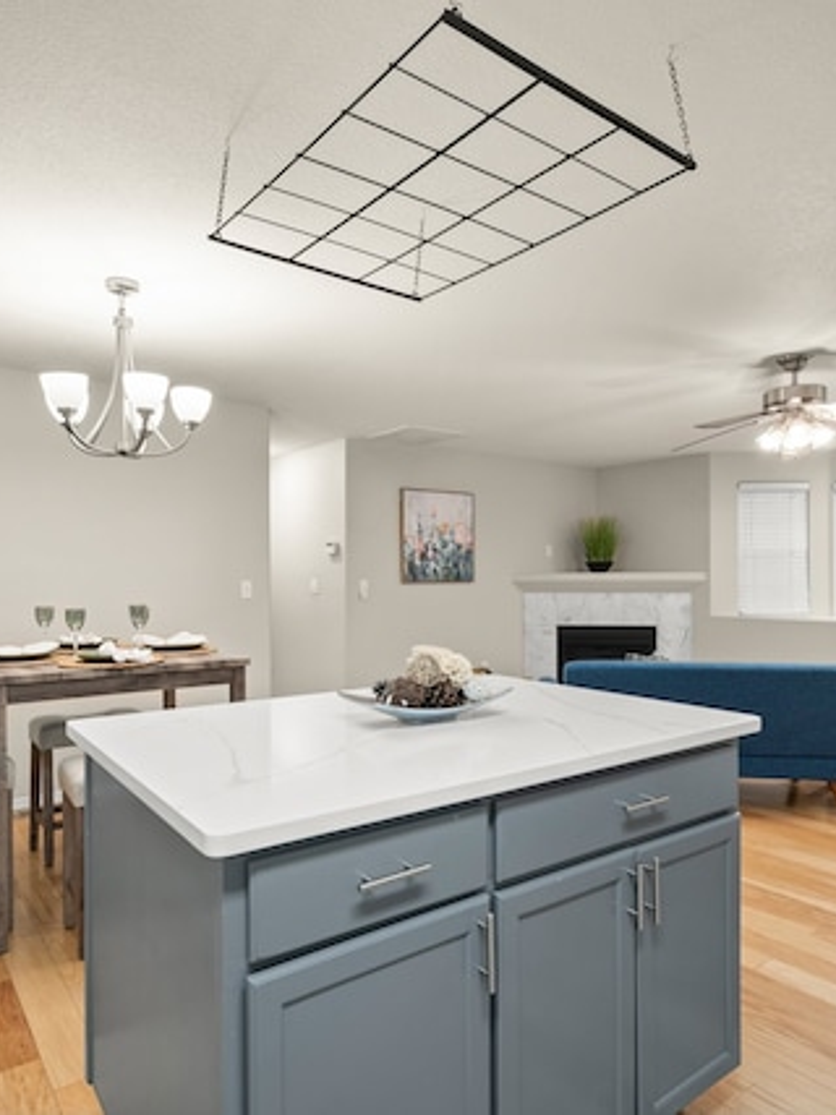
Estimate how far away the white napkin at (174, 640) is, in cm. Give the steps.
Endpoints: (141, 641), (207, 640)
True size ≈ 26.6 cm
Size in pixels = √((207 - 141)² + (641 - 640)²) = 66 px
Focal length ≈ 780 px
Depth = focal length · true size / size in pixels = 780 · 26.6 / 66 = 314.4 cm
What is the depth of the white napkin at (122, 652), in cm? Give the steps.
Endpoints: (98, 650), (153, 657)
True size ≈ 20.1 cm
Size in pixels = √((153 - 98)² + (657 - 650)²) = 55 px
Depth = focal length · true size / size in pixels = 780 · 20.1 / 55 = 285.1 cm
